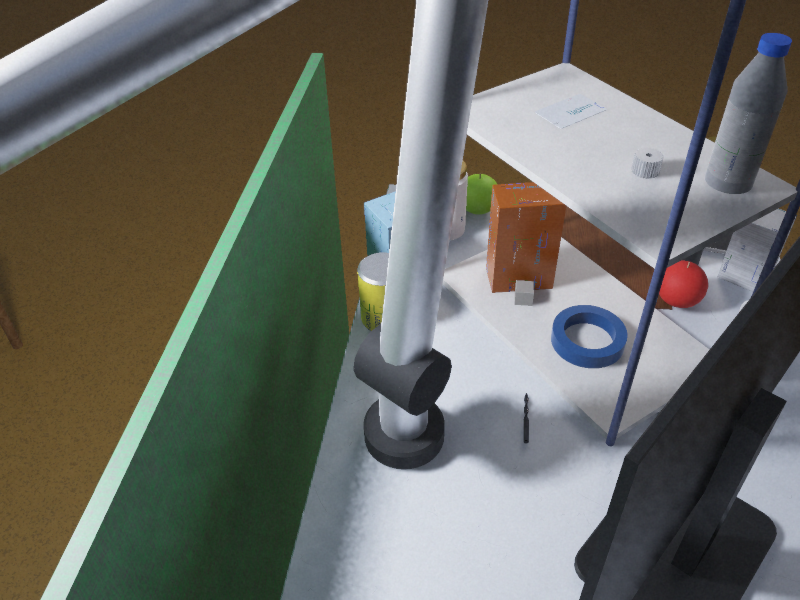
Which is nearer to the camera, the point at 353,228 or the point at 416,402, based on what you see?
the point at 416,402

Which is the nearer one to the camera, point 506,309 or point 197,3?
point 197,3

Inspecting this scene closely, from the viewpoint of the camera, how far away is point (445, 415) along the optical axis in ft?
3.492

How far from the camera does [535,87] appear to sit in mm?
1087

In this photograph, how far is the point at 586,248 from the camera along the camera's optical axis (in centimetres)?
132.1

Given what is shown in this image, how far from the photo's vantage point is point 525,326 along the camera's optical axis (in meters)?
1.169

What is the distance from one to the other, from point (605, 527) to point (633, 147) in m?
0.649

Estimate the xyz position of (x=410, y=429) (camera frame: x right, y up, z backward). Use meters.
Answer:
(0.014, -0.167, -0.976)

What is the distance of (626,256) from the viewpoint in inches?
51.31

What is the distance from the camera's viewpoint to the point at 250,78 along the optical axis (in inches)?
130.21

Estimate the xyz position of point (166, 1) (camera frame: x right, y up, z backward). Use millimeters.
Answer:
(-162, 208, -526)

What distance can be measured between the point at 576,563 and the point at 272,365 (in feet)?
1.740

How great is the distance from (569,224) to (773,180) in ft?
1.582

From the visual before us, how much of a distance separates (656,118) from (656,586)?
23.42 inches

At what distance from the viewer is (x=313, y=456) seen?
151.5 cm

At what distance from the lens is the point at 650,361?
1113mm
